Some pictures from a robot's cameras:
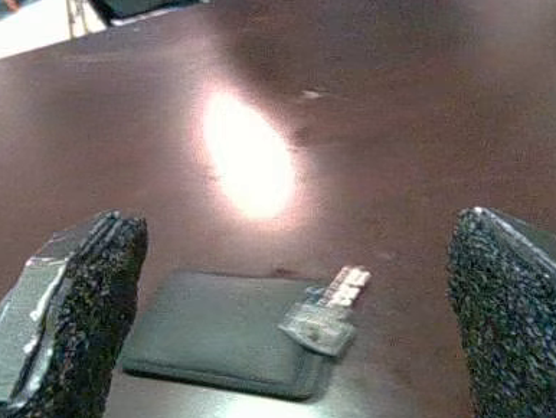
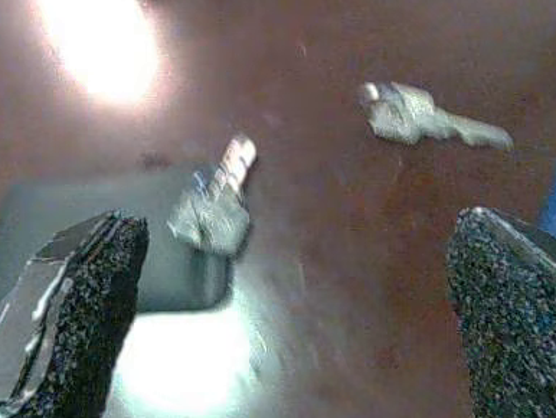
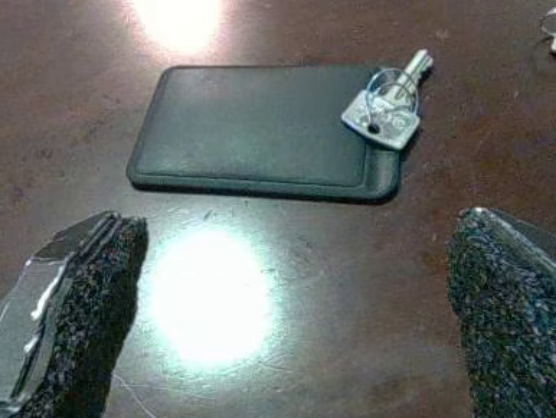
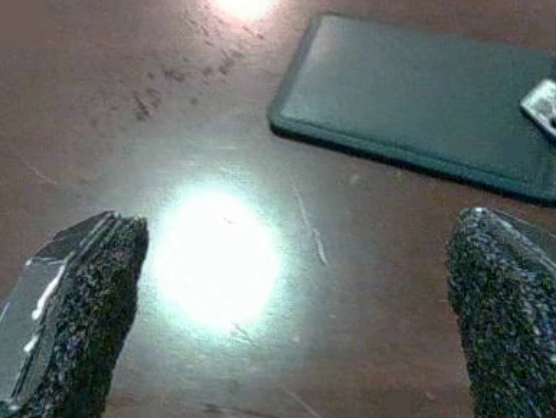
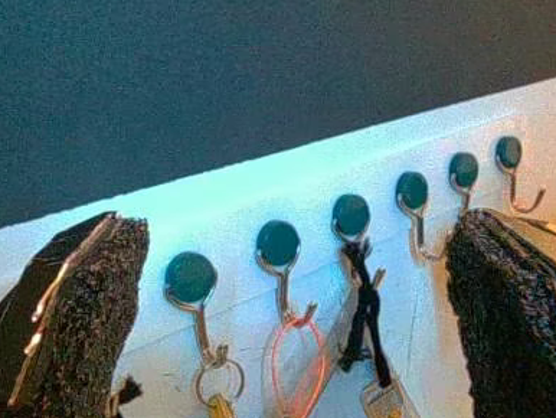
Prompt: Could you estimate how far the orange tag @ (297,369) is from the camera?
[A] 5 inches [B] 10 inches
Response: B

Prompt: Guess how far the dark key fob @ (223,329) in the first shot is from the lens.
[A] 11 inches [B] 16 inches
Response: A

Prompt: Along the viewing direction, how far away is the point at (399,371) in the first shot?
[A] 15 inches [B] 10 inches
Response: B

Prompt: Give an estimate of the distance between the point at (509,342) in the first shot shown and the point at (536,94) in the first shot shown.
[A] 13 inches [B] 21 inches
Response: A

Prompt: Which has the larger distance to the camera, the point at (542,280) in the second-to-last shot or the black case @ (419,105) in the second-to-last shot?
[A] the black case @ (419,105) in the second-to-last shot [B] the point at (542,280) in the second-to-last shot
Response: A

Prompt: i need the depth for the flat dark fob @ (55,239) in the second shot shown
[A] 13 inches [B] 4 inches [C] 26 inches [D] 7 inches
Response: B

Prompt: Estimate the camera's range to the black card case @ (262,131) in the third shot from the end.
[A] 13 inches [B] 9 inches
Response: B

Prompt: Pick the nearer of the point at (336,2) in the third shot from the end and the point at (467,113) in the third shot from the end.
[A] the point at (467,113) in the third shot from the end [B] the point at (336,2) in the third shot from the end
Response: A

